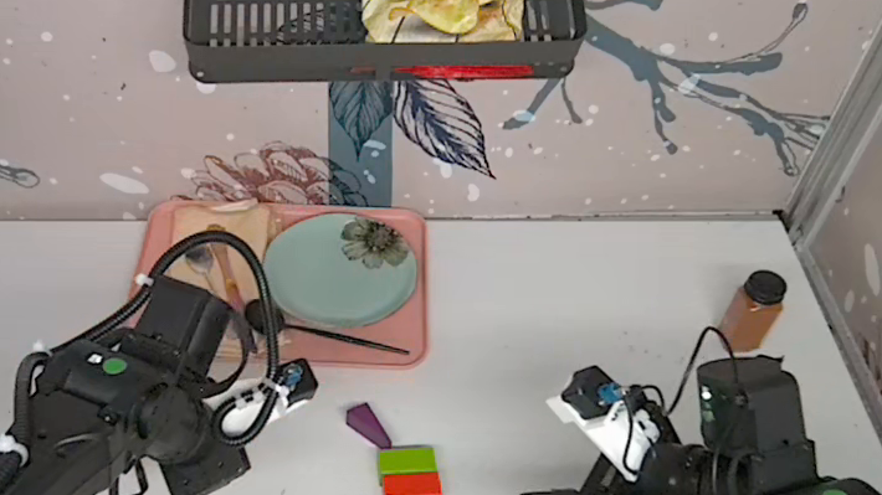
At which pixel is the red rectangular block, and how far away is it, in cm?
(422, 491), 93.9 cm
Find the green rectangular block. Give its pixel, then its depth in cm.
(390, 460), 98.3 cm
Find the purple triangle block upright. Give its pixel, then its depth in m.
(360, 417), 1.007 m
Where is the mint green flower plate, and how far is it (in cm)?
(340, 269), 116.5 cm
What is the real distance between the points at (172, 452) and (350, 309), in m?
0.461
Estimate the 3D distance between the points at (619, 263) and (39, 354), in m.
0.794
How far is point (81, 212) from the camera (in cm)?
125.5
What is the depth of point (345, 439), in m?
1.020
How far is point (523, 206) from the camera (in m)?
1.257
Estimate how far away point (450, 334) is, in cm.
110.8
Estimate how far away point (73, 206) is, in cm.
125.1
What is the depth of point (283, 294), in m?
1.120
